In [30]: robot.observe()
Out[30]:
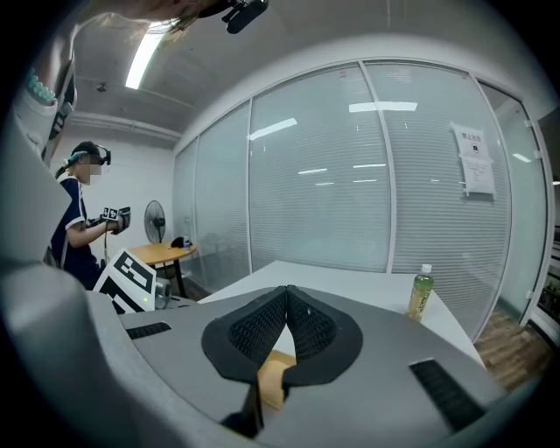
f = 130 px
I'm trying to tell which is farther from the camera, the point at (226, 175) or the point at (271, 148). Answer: point at (226, 175)
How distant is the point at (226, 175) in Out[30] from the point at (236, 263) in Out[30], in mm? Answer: 925
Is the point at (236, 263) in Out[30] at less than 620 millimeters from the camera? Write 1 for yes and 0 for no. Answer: 0
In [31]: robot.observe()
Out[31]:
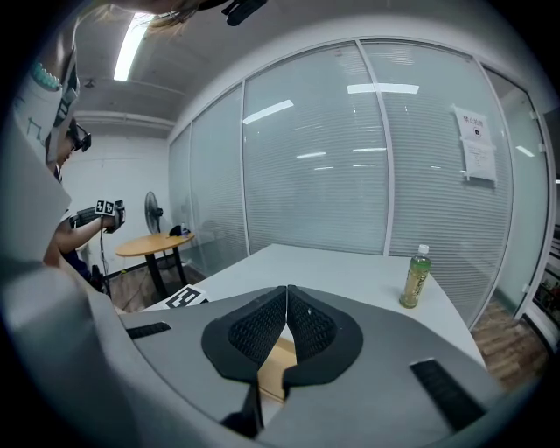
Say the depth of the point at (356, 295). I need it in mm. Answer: 413
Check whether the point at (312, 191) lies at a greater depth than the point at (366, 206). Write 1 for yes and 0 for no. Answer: 1
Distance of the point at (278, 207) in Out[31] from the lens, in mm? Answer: 984
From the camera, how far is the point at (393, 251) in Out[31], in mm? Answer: 654
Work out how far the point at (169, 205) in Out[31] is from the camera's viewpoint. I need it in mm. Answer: 2176
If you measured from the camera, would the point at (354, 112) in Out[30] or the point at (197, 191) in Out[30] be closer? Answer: point at (354, 112) in Out[30]
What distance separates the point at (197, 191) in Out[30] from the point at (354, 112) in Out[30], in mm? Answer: 1940
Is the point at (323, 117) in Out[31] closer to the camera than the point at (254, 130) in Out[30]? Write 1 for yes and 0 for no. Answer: 1
